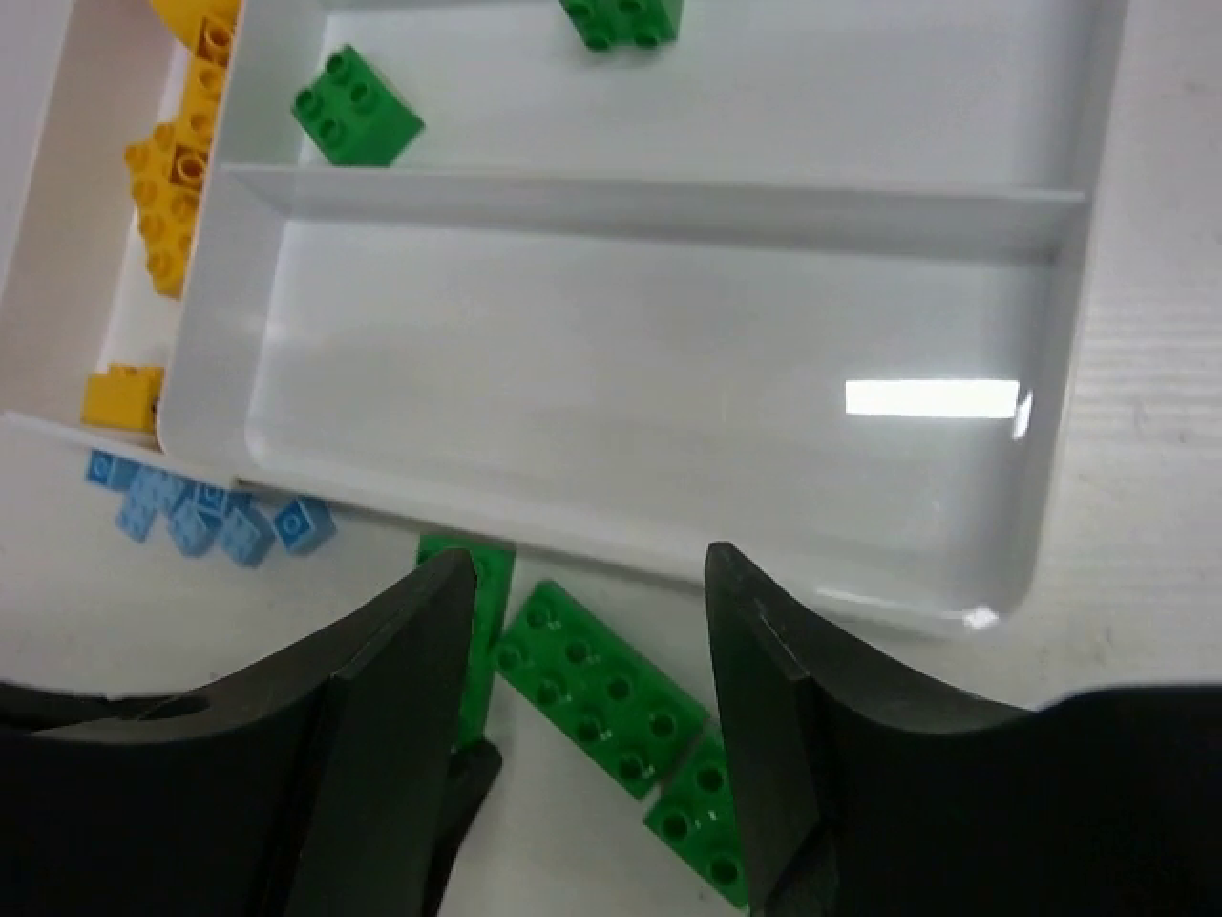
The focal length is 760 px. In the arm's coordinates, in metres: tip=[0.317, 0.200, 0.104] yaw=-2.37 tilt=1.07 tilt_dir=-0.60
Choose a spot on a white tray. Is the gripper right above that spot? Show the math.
White tray: at (739, 285)
Going straight down, the gripper lands at: (692, 569)
Offset right in the picture ≈ 0.019 m
Offset up in the picture ≈ 0.082 m
Picture right, in the arm's axes = (cos(yaw), sin(yaw)) = (cos(-2.37), sin(-2.37)) = (-0.717, -0.697)
Picture up, in the arm's axes = (-sin(yaw), cos(yaw)) = (0.697, -0.717)
Move = offset right × picture right + offset up × picture up = 0.019 × (-0.717, -0.697) + 0.082 × (0.697, -0.717) = (0.044, -0.072) m
Target = tip + move = (0.317, 0.200) + (0.044, -0.072) = (0.361, 0.128) m
Distance to move = √(0.044² + (-0.072)²) = 0.084 m
Lined up (within 0.02 m)? 0.084 ≥ 0.02, so no
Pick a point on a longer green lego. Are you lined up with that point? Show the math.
Longer green lego: at (493, 562)
Going straight down, the gripper lands at: (692, 569)
Offset right in the picture ≈ -0.062 m
Offset up in the picture ≈ 0.003 m
Picture right, in the arm's axes = (cos(yaw), sin(yaw)) = (cos(-2.37), sin(-2.37)) = (-0.717, -0.697)
Picture up, in the arm's axes = (-sin(yaw), cos(yaw)) = (0.697, -0.717)
Move = offset right × picture right + offset up × picture up = -0.062 × (-0.717, -0.697) + 0.003 × (0.697, -0.717) = (0.047, 0.041) m
Target = tip + move = (0.317, 0.200) + (0.047, 0.041) = (0.364, 0.241) m
Distance to move = √(0.047² + 0.041²) = 0.062 m
Lined up (within 0.02 m)? 0.062 ≥ 0.02, so no
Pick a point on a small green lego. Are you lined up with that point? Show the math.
Small green lego: at (350, 113)
Going straight down, the gripper lands at: (692, 569)
Offset right in the picture ≈ -0.107 m
Offset up in the picture ≈ 0.156 m
Picture right, in the arm's axes = (cos(yaw), sin(yaw)) = (cos(-2.37), sin(-2.37)) = (-0.717, -0.697)
Picture up, in the arm's axes = (-sin(yaw), cos(yaw)) = (0.697, -0.717)
Move = offset right × picture right + offset up × picture up = -0.107 × (-0.717, -0.697) + 0.156 × (0.697, -0.717) = (0.185, -0.037) m
Target = tip + move = (0.317, 0.200) + (0.185, -0.037) = (0.502, 0.163) m
Distance to move = √(0.185² + (-0.037)²) = 0.189 m
Lined up (within 0.02 m)? 0.189 ≥ 0.02, so no
